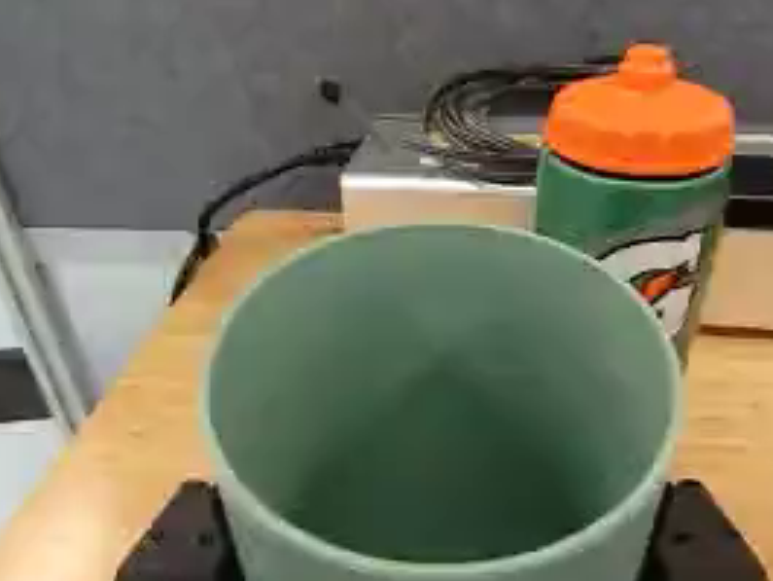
Q: To make the orange cap at 643,121 as far from the camera as the green cup, which way would the orange cap at 643,121 need to move, away from the camera or toward the camera? Answer in JSON.
A: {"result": "toward the camera"}
Q: If you set aside whichever of the green cup and the orange cap at 643,121 is farther from the camera, is the orange cap at 643,121 what remains? Answer in JSON.
A: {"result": "no"}
Q: Exchanging the green cup with the orange cap at 643,121, does the green cup travel toward the image's right or left side? Answer in JSON.
A: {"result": "right"}
Q: In a pixel editor, which arrow, right or left, would you hold to drag a marker placed on the green cup over to the orange cap at 643,121? Answer in JSON.
A: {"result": "right"}
